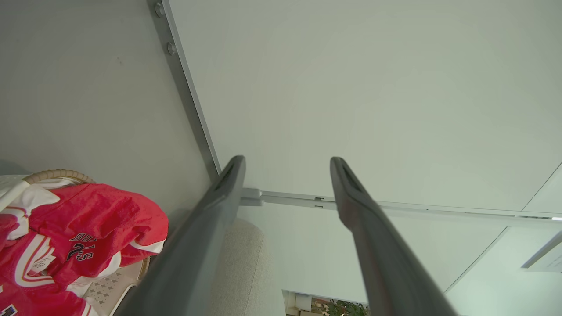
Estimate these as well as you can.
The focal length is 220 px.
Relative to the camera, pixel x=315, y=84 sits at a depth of 63.1 cm.
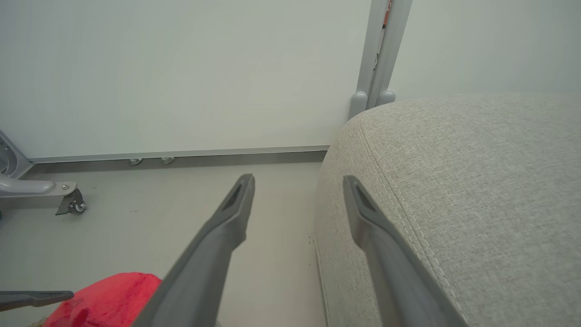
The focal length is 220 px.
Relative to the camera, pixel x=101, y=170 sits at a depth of 74.0 cm.
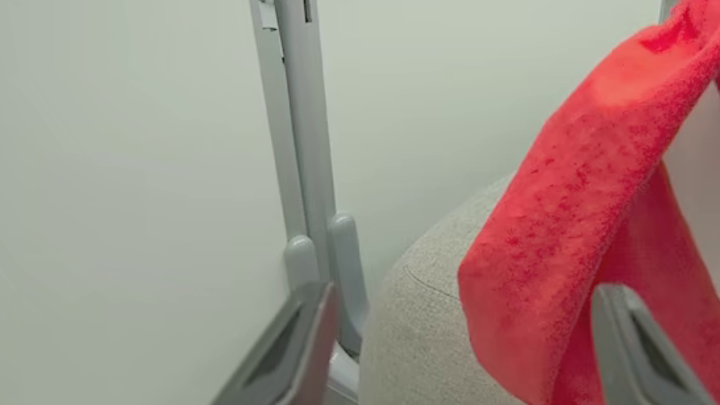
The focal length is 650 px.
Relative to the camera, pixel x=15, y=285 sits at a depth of 58.5 cm.
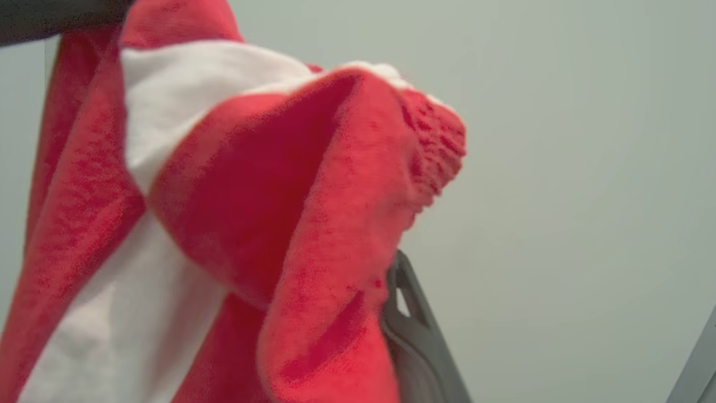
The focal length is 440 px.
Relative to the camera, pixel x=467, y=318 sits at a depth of 63.7 cm.
